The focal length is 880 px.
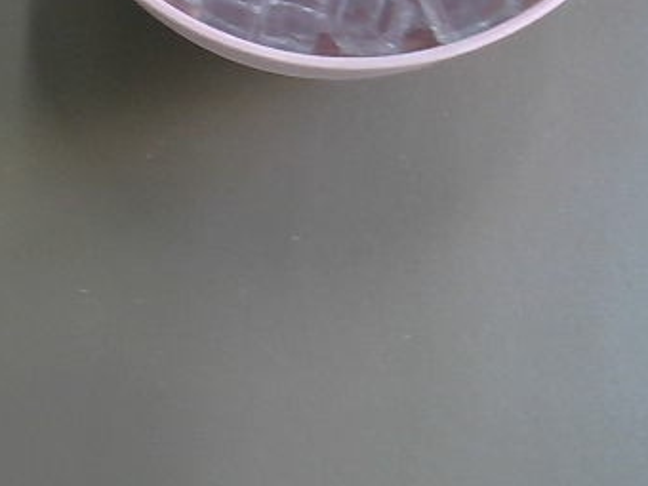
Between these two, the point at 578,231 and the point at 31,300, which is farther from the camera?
the point at 578,231

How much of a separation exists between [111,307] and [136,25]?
0.11m

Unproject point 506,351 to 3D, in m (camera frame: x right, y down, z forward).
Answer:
(0.070, 0.042, 0.350)

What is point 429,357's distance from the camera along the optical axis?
0.35 metres

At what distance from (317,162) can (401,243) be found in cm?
4.5

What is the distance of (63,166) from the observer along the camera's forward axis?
340mm

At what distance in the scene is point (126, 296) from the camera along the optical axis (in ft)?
1.10

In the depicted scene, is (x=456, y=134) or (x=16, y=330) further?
(x=456, y=134)

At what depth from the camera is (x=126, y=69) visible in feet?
1.14

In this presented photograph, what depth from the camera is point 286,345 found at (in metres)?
0.34

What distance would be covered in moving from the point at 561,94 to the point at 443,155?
0.05 m

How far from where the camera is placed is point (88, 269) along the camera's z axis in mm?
336

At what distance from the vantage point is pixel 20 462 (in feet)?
1.08

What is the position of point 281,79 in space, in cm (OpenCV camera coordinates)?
(-1.7, -6.5, 35.3)

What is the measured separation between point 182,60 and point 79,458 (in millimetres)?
162

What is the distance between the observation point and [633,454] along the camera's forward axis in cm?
35.0

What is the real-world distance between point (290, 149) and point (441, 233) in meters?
0.07

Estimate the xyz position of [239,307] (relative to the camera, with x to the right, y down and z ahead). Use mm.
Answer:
(-33, 25, 340)

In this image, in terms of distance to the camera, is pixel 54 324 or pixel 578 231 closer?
pixel 54 324

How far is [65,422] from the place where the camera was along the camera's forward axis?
33.1 cm

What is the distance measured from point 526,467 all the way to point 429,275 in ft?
0.27
